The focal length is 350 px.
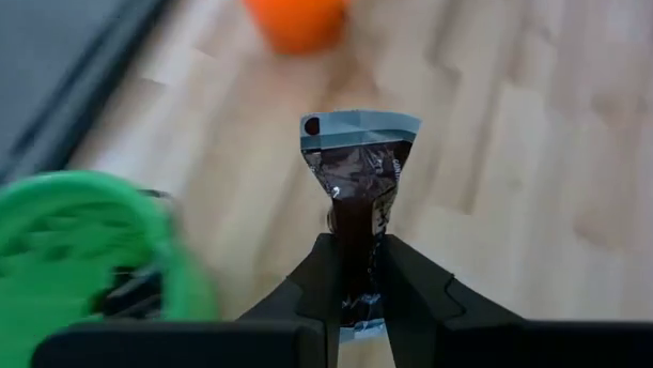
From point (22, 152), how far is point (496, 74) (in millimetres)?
514

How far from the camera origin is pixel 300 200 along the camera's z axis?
33.5 centimetres

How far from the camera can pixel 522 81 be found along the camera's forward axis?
363 mm

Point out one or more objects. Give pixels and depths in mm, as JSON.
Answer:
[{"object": "black-silver bar", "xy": [354, 180], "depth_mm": 89}]

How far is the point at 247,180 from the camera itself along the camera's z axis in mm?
346

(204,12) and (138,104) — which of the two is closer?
(138,104)

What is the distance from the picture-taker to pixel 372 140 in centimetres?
9.0

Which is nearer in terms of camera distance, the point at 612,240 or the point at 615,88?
the point at 612,240

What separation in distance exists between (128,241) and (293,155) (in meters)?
0.165

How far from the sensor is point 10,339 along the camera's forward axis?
0.236 meters

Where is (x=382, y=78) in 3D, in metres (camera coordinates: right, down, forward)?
(0.060, -0.114, 0.377)

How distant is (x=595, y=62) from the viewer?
0.365m

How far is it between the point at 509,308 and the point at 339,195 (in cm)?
26.9

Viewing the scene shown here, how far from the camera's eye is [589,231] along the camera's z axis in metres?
0.304

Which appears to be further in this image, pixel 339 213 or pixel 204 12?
pixel 204 12

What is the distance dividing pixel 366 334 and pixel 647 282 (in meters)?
0.326

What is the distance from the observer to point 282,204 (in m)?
0.334

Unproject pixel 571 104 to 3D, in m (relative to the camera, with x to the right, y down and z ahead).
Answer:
(0.250, -0.081, 0.350)
